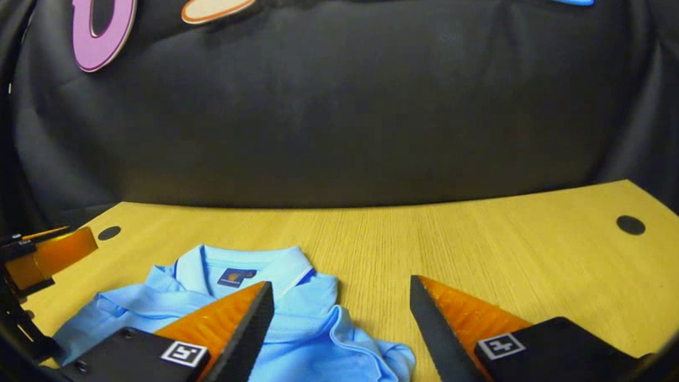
| the collar at <241, 260> or the table at <518, 252> in front | table |
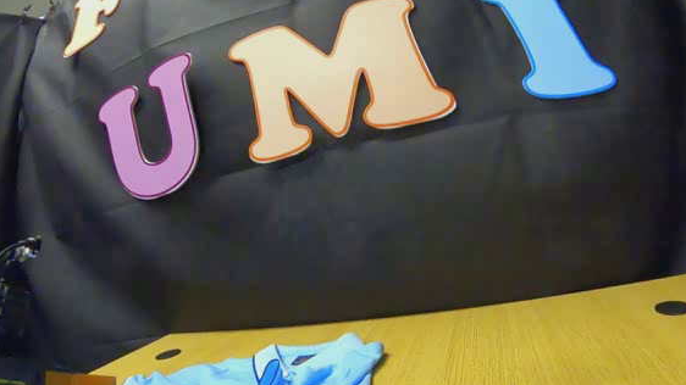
| point <440, 329> or point <119, 211> in front | point <440, 329> |
